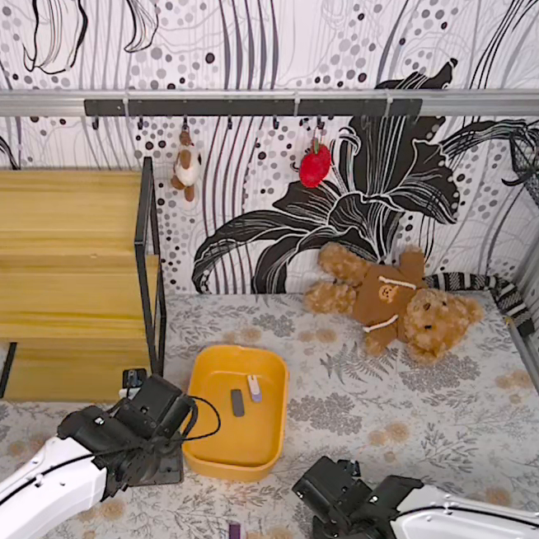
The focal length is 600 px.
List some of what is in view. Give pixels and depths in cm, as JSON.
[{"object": "brown teddy bear", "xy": [392, 302], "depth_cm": 111.7}, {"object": "red hanging strawberry toy", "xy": [314, 166], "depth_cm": 96.1}, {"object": "wooden shelf black frame", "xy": [75, 265], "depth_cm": 106.1}, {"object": "small hanging plush toy", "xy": [186, 166], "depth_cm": 94.7}, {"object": "striped plush tail", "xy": [509, 298], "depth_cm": 123.5}]
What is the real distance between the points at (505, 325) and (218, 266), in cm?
59.0
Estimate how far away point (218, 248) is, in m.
1.194
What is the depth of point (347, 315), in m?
1.163
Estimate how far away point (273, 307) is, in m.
1.224
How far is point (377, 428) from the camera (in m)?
1.042
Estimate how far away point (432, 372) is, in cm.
111.7
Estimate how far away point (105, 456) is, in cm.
56.3
